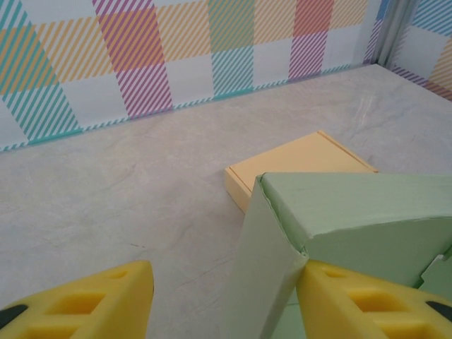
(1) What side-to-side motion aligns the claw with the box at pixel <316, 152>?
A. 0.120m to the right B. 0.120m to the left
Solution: A
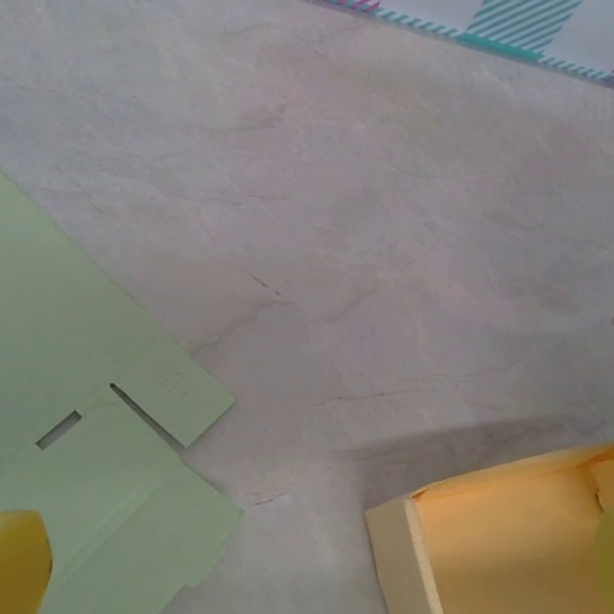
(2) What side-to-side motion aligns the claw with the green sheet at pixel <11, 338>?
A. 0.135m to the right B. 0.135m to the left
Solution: B
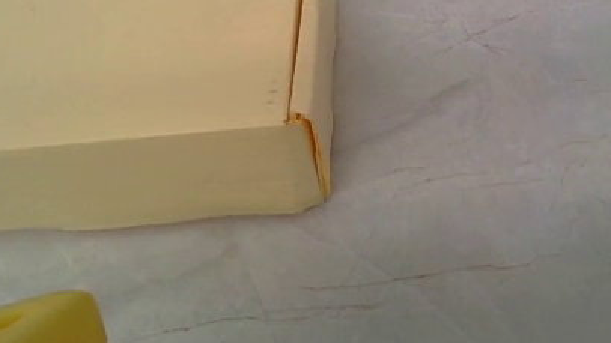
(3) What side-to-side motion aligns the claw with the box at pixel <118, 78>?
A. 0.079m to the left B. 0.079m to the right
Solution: A
